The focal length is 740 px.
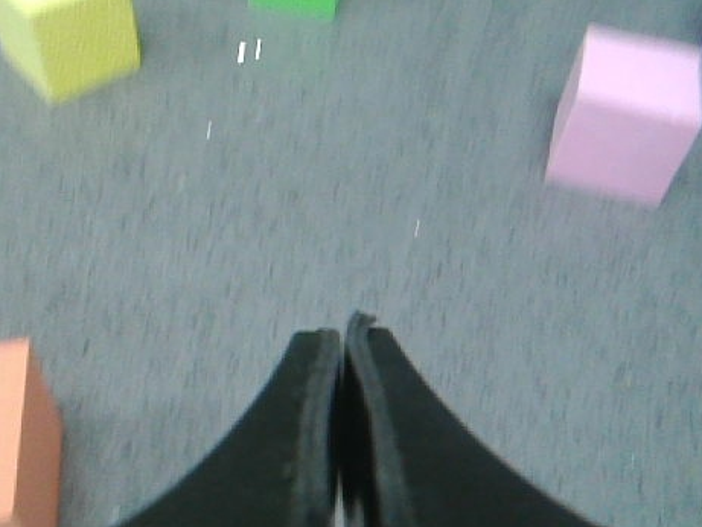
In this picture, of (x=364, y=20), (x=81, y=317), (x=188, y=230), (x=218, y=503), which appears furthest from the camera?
(x=364, y=20)

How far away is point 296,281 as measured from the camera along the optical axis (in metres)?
0.367

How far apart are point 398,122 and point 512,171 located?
0.075m

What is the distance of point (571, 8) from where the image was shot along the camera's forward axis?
544 mm

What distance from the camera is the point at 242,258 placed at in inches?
14.71

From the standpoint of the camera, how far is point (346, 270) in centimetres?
37.4

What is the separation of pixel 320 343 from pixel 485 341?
0.820 ft

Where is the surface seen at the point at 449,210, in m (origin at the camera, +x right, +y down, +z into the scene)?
(0.054, -0.029, 0.405)

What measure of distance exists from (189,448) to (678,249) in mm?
267

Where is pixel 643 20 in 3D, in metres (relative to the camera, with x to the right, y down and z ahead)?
(0.213, -0.177, 0.539)

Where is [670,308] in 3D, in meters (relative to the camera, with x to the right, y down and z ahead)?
(0.157, 0.022, 0.374)

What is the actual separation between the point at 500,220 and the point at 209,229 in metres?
0.155

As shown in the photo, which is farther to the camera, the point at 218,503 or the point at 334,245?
the point at 334,245

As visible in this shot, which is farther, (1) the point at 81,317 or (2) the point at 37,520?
(1) the point at 81,317

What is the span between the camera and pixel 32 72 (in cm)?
43.5

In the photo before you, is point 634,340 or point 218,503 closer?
point 218,503

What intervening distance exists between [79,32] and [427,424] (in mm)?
395

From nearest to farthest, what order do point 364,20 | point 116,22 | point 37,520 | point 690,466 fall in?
point 37,520 → point 690,466 → point 116,22 → point 364,20

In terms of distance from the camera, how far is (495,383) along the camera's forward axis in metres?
0.340

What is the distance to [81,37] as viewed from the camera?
42.0cm

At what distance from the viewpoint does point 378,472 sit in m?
0.082

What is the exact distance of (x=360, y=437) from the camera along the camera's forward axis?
0.098 m

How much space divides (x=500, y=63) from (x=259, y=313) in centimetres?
25.6
